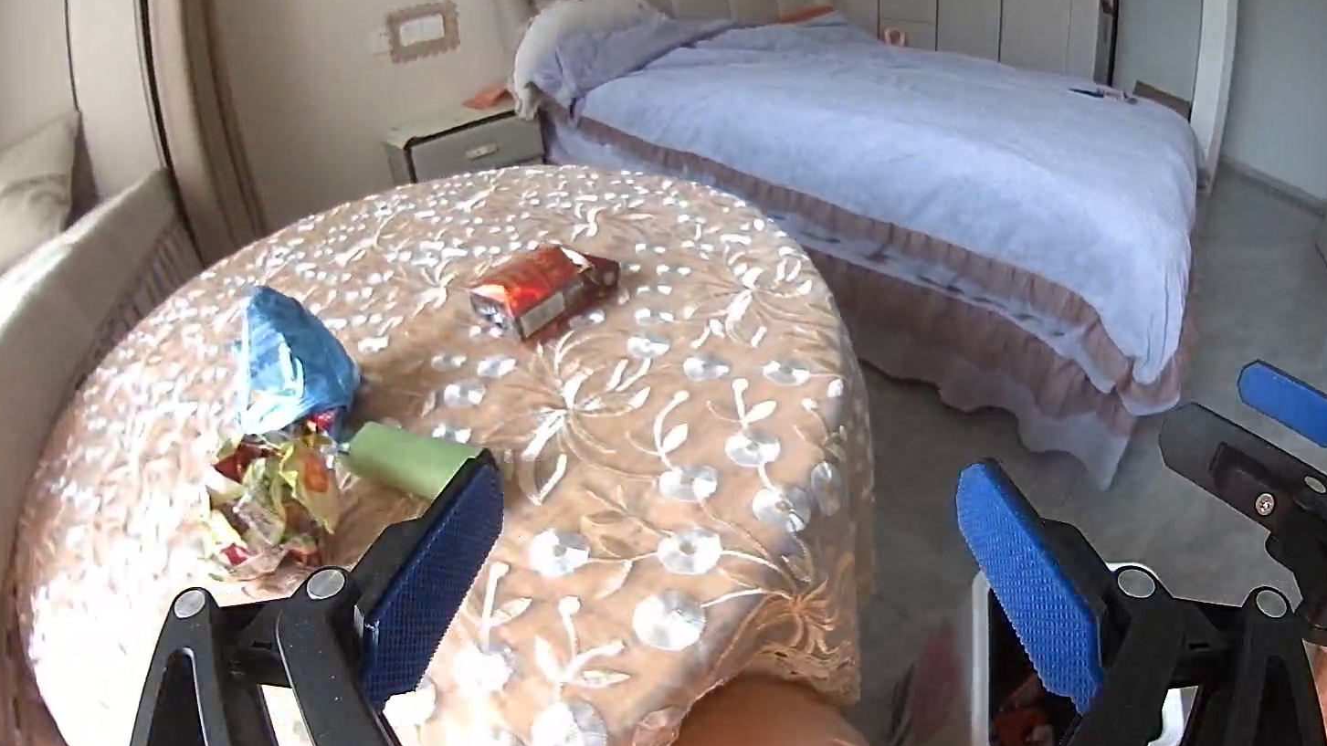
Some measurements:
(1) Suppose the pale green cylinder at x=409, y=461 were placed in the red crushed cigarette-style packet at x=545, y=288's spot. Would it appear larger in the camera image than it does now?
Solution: no
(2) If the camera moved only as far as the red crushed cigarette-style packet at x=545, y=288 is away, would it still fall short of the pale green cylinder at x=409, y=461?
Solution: no
